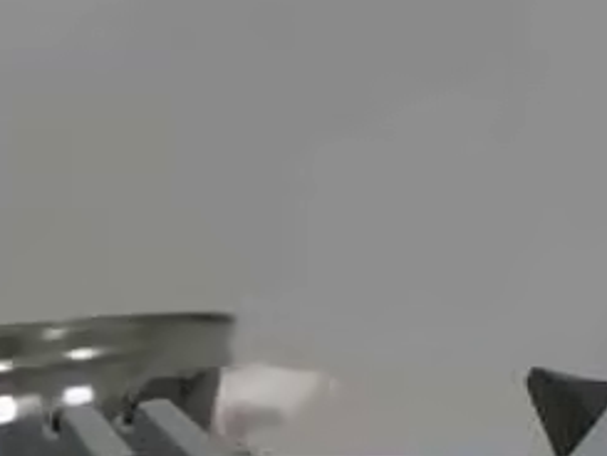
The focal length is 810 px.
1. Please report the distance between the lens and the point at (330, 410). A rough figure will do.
68 cm
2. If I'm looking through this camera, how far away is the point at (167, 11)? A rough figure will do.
71 cm
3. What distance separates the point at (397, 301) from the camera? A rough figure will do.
68 cm
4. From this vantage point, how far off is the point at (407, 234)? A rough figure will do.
68 cm
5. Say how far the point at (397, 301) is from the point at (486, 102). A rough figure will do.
18 cm
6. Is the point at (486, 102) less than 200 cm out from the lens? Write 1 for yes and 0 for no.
1
